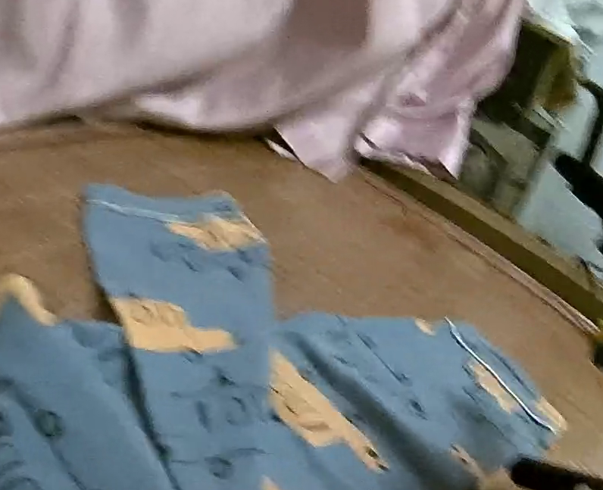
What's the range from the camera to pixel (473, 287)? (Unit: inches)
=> 23.3 inches
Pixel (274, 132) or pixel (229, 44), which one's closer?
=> pixel (229, 44)
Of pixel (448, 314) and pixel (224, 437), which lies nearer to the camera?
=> pixel (224, 437)
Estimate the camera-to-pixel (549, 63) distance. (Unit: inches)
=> 38.2 inches
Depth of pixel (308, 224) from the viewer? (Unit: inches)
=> 21.6 inches
